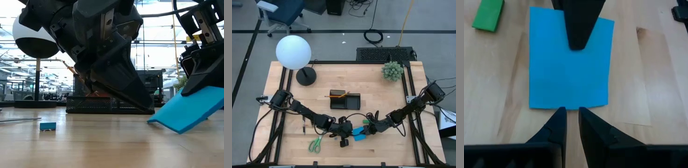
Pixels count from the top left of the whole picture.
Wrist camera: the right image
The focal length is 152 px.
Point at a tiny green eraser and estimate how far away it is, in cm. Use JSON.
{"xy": [488, 13], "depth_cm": 14.4}
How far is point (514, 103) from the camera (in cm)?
12.3
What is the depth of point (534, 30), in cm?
10.7
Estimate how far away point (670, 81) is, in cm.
17.1
